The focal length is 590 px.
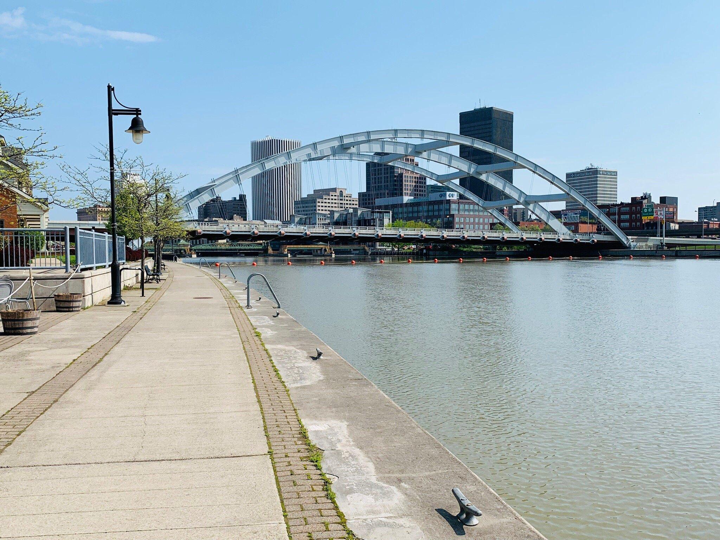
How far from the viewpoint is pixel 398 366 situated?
12203 millimetres

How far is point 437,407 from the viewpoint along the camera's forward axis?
910 centimetres

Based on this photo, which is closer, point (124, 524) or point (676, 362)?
point (124, 524)

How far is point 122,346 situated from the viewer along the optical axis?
1125 cm

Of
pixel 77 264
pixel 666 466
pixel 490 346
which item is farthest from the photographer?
pixel 77 264

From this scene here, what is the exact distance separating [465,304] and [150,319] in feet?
46.5

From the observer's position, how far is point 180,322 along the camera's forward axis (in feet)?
49.7

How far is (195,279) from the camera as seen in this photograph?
37.3 m

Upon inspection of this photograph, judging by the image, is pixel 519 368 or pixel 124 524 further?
pixel 519 368

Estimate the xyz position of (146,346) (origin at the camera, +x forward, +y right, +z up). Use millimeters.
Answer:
(11305, -4081, -1465)

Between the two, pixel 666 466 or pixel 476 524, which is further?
pixel 666 466

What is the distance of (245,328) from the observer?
14.2m

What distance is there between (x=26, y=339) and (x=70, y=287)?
229 inches

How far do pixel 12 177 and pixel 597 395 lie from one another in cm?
1136

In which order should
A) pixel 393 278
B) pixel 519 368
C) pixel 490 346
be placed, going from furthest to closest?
1. pixel 393 278
2. pixel 490 346
3. pixel 519 368

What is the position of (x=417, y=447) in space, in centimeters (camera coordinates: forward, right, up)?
(583, 56, -174)

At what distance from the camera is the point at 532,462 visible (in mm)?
6883

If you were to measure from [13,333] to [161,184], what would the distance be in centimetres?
2562

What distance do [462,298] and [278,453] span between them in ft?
78.8

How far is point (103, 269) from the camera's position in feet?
67.5

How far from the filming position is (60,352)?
10523mm

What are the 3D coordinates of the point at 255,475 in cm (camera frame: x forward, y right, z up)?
(493, -87, -171)

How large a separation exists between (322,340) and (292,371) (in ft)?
19.7
